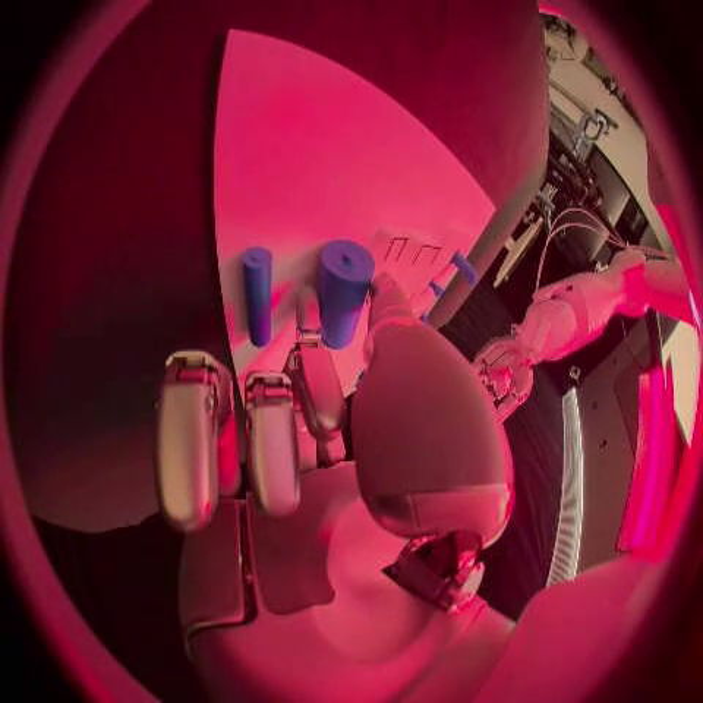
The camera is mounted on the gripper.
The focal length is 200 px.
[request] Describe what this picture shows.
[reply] In pinkish-red light, a robotic hand reaches toward a thick and a thin blue cylinder on a pale surface, with another robotic arm and some equipment off to the right.
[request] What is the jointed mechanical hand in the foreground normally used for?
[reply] It is used for grasping and moving objects.
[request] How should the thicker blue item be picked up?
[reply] Grip it firmly around its sides.
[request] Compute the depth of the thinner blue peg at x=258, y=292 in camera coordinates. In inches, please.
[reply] 3.6
